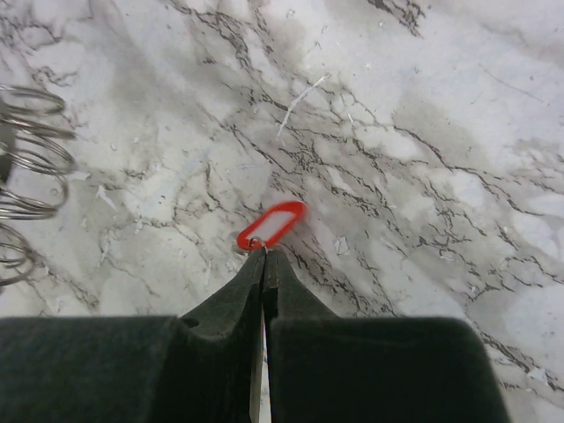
In this photo, does the spot at pixel x=178, y=26 lie less than 9 cm from the point the shot was taken from? nope
How far is it from the spot at pixel x=292, y=84 over to the spot at pixel x=414, y=248? 11.3 cm
Taking depth into account, what's the distance between the spot at pixel x=279, y=162 and the spot at pixel x=463, y=102? 10.0 cm
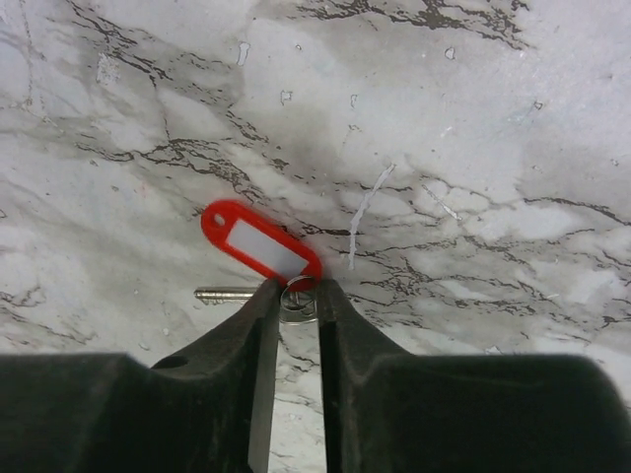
In this photo, does the spot at pixel x=553, y=117 lie less than 20 cm from the point the shot was taken from? yep
How far is it from the spot at pixel x=175, y=327 over to the spot at pixel x=553, y=117? 16.5 cm
Taking depth into account, what's the distance between the spot at pixel x=566, y=167 and the spot at pixel x=177, y=232? 13.5 cm
